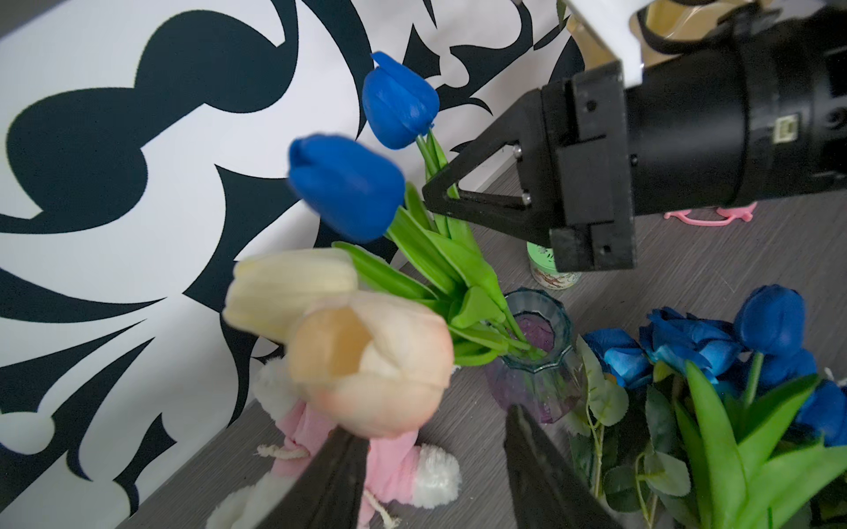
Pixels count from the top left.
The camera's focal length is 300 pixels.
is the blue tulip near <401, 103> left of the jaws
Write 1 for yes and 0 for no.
1
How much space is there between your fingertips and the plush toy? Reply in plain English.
That's about 0.224 m.
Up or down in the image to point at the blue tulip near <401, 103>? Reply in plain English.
Move up in the image.
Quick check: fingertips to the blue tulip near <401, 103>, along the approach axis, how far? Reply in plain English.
Approximately 0.093 m.
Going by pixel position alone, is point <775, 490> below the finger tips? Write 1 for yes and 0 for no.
1.
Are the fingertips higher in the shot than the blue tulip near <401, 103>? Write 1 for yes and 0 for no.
0.
